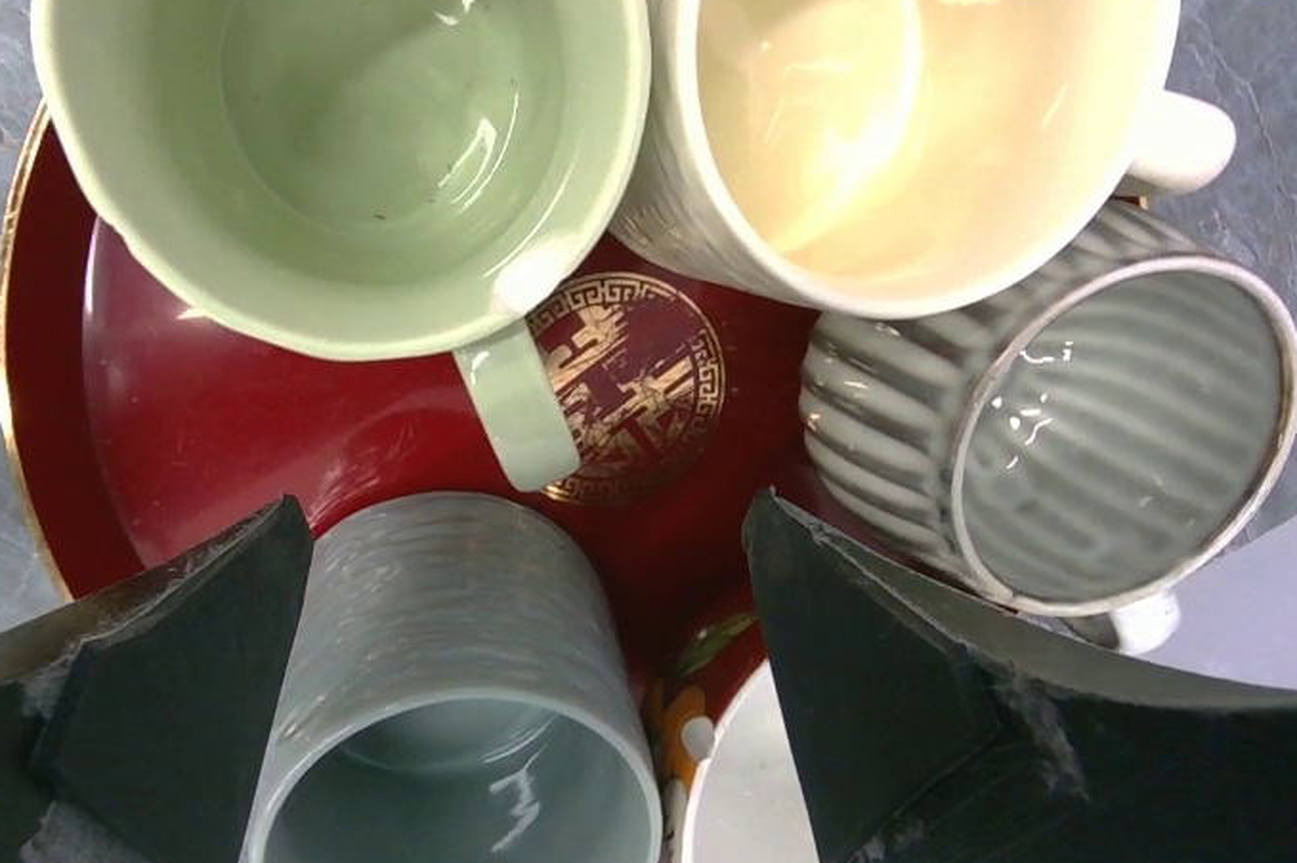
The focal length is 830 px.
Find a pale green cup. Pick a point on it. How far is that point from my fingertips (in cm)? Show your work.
Where the fingertips would meet: pixel (525, 514), depth: about 15.0 cm
Pale green cup: pixel (350, 126), depth: about 20.0 cm
Ahead = object depth - fingertip depth = 20.0 - 15.0 = 5.0 cm
Right of the fingertips: about -4.3 cm
Down from the fingertips: about -8.8 cm
Distance = sqrt(ahead^2 + right^2 + down^2) = sqrt(5.0^2 + (-4.3)^2 + (-8.8)^2) = 11.0 cm
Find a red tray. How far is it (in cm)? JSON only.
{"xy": [176, 422], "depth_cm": 21.9}
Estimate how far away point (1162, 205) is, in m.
0.249
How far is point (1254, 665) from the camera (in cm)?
30.6
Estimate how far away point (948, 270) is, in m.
0.158
